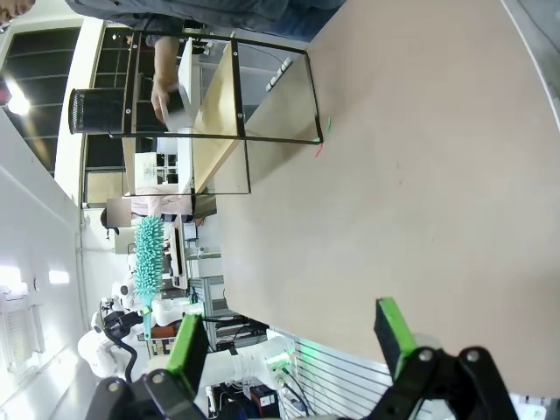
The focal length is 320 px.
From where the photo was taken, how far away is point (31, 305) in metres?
2.532

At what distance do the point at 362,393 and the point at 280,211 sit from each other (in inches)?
19.90

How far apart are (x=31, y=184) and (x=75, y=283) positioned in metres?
2.374

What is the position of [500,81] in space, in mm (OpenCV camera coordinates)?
(225, -138, 245)

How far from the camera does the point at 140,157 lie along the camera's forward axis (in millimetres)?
4724

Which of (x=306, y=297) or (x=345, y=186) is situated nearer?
(x=345, y=186)

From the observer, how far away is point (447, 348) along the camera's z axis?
32.4cm

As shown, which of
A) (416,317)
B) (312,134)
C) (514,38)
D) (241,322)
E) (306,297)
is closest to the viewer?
(514,38)

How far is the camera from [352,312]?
0.502m

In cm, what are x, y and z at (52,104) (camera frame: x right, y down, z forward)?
(-400.3, -197.3, 424.6)

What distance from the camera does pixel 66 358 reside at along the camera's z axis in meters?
3.309

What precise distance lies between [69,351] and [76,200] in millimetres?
2586

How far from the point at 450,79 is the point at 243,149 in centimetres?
72.3

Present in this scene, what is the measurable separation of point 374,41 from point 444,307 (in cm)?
38.4

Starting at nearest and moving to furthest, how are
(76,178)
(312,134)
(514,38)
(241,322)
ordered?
(514,38) < (312,134) < (241,322) < (76,178)

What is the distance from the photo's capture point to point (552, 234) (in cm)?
21.1

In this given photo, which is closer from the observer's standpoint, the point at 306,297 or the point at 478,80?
the point at 478,80

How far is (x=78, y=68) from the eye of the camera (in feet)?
14.631

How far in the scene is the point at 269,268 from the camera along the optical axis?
815 mm

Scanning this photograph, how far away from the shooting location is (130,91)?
41.7 cm

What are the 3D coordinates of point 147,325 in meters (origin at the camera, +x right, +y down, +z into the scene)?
(-0.441, 0.359, 0.936)

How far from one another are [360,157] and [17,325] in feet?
10.877

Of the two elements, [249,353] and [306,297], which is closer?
[306,297]
